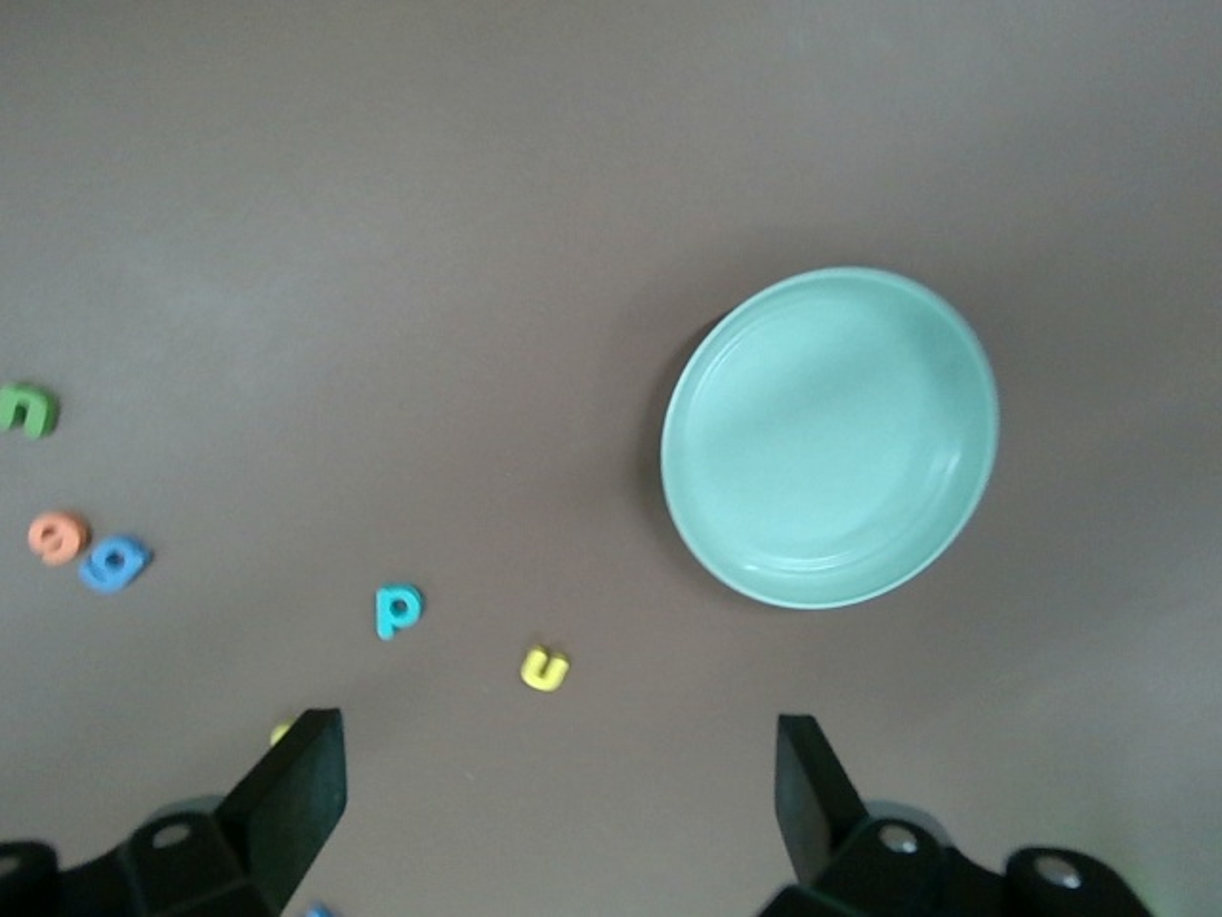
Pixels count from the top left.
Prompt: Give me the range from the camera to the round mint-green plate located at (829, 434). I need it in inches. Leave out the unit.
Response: 17.3

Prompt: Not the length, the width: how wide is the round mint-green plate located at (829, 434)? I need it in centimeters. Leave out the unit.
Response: 20.0

